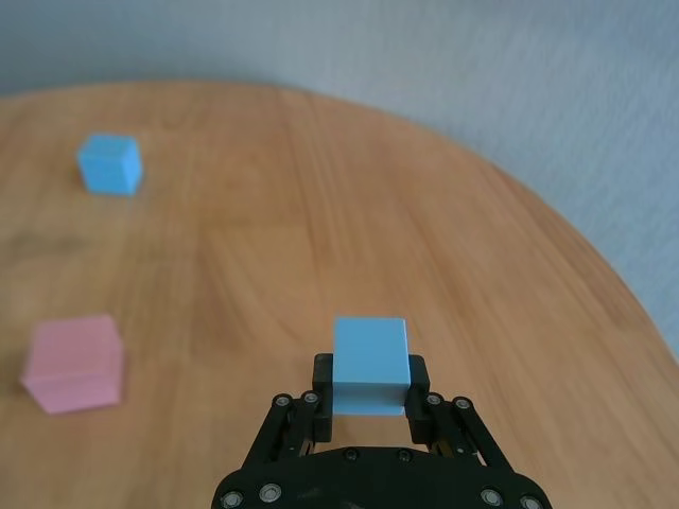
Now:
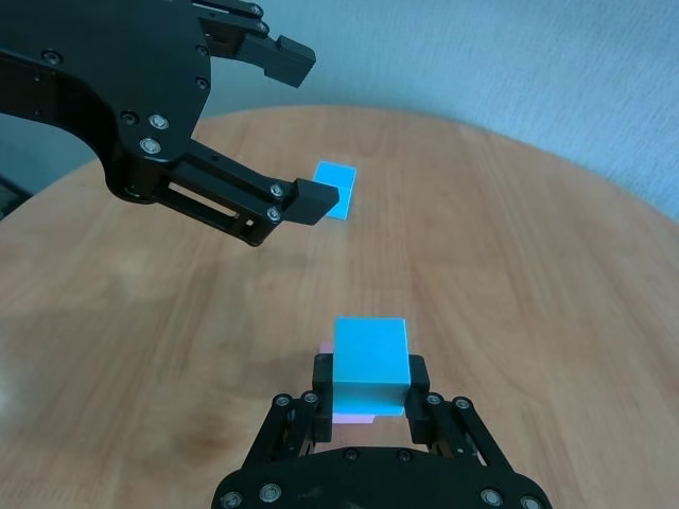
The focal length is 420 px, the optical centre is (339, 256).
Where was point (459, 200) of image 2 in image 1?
[268, 162]
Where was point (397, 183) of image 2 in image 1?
[200, 152]
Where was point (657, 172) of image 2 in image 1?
[467, 117]
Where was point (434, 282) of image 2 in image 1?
[223, 246]
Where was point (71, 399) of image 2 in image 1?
out of view
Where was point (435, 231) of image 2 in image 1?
[234, 195]
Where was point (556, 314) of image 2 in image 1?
[352, 260]
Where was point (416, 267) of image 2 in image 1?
[206, 233]
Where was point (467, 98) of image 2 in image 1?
[286, 61]
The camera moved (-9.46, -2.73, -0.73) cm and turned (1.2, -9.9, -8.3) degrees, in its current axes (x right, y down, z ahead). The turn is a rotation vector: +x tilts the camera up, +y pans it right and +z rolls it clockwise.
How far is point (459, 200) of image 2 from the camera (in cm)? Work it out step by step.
Match in image 1: (268, 162)
Lens distortion: small
With the camera's turn undone = (268, 162) rotated by (-1.2, 9.9, 8.3) degrees = (355, 168)
Parallax in x = 355 - 459 = -104 px
Pixels from centre = 355 - 339 = 16 px
Depth = (focal length * move right - pixels from centre * move ahead) / parallax = (420 * (-9.46) - 16 * (-0.73)) / (-104) = (-3973.2 - (-11.68)) / (-104) = -3961.52 / (-104) = 38.1 cm
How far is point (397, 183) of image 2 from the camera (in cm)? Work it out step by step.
Match in image 1: (200, 152)
Lens distortion: small
With the camera's turn undone = (200, 152) rotated by (-1.2, 9.9, 8.3) degrees = (292, 152)
Parallax in x = 292 - 397 = -105 px
Pixels from centre = 292 - 339 = -47 px
Depth = (focal length * move right - pixels from centre * move ahead) / parallax = (420 * (-9.46) - (-47) * (-0.73)) / (-105) = (-3973.2 - 34.31) / (-105) = -4007.51 / (-105) = 38.2 cm
